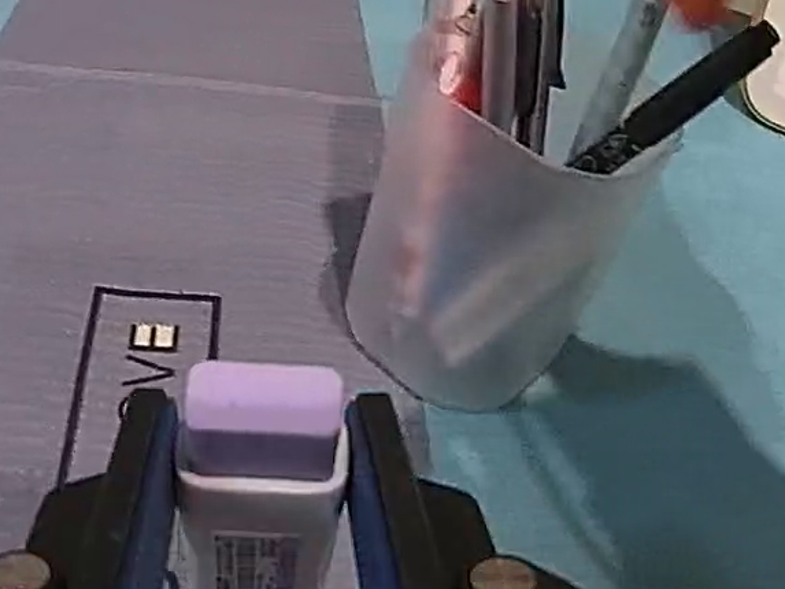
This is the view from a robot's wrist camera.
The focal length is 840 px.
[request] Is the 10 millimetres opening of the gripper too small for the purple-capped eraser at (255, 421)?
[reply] Yes
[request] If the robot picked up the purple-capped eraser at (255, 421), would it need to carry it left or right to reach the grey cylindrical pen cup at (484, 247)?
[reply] right
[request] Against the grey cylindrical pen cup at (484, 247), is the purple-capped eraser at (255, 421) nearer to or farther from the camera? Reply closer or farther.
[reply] closer
